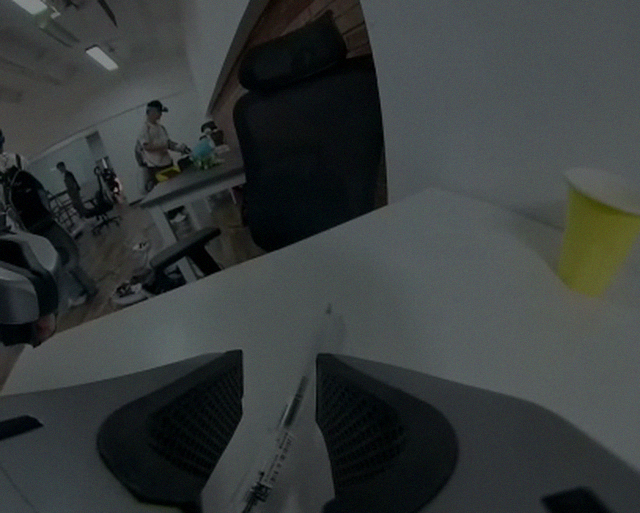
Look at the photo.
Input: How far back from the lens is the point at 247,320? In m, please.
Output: 0.18 m
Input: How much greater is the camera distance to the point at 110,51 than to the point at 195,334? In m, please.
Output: 1.82 m
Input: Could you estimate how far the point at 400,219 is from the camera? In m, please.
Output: 0.28 m
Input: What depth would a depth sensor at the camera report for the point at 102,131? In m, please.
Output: 2.97 m
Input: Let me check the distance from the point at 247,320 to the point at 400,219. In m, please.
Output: 0.21 m
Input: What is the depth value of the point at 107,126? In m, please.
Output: 2.99 m
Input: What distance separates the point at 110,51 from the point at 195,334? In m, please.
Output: 4.84 m
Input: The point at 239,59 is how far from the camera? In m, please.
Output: 1.27 m
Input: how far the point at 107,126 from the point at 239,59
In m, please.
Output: 4.02 m
